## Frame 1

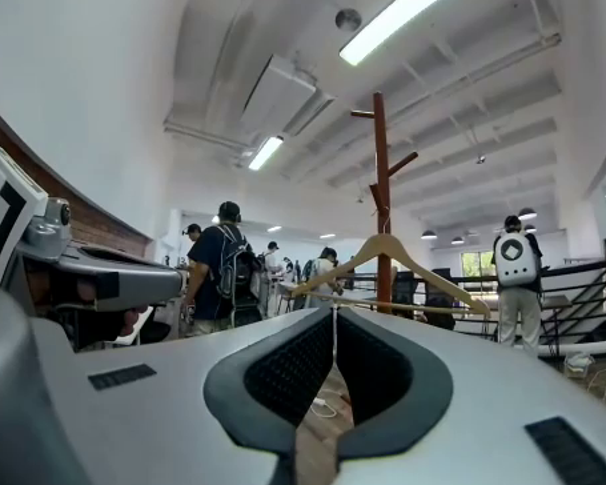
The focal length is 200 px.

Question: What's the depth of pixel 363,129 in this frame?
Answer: 2.80 meters

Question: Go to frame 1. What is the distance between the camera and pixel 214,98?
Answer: 2.15 meters

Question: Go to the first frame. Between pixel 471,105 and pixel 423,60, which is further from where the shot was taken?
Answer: pixel 471,105

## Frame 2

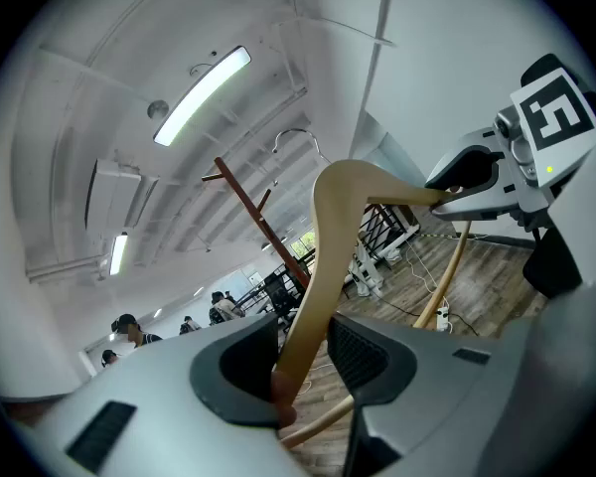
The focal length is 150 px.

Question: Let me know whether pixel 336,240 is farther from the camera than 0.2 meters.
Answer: no

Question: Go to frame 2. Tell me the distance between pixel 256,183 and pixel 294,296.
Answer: 3.23 meters

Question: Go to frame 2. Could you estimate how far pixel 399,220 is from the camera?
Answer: 2.74 meters

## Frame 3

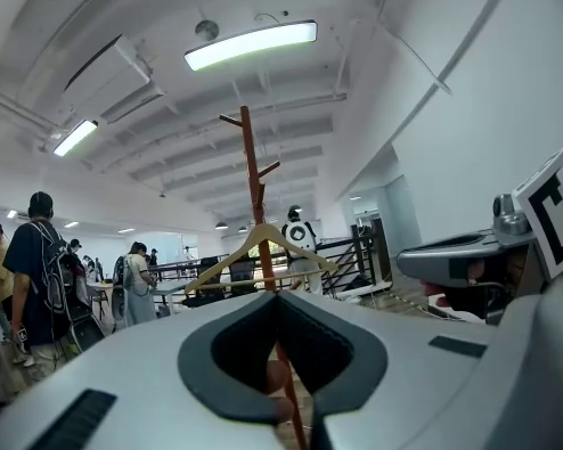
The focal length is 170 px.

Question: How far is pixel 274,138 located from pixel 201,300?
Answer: 3.65 meters

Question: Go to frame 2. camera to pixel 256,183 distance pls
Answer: 4.13 meters

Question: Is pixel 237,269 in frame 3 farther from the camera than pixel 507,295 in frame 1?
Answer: yes

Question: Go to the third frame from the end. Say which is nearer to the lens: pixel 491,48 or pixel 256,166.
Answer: pixel 491,48

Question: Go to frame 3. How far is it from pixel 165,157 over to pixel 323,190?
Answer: 4.29 meters

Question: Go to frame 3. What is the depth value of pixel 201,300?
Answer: 2.58 meters

